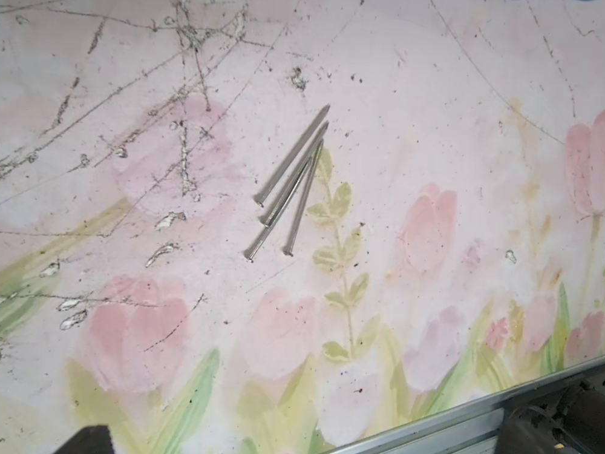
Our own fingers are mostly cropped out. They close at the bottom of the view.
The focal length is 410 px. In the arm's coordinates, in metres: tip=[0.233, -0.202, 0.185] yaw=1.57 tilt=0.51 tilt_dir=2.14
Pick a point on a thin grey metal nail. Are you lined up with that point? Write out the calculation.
Thin grey metal nail: pixel (273, 180)
Going straight down, the gripper lands at: (184, 253)
Error right in the picture: about 0.057 m
Error up in the picture: about 0.039 m
Picture right, in the arm's axes = (cos(yaw), sin(yaw)) = (cos(1.57), sin(1.57)) = (0.001, 1.000)
Picture up, in the arm's axes = (-sin(yaw), cos(yaw)) = (-1.000, 0.001)
Move = error right * picture right + error up * picture up = 0.057 * (0.001, 1.000) + 0.039 * (-1.000, 0.001) = (-0.039, 0.057) m
New position = tip + move = (0.233, -0.202) + (-0.039, 0.057) = (0.194, -0.145) m
Length of the move = sqrt((-0.039)^2 + 0.057^2) = 0.069 m
Lined up (within 0.02 m)? 0.069 >= 0.02, so no
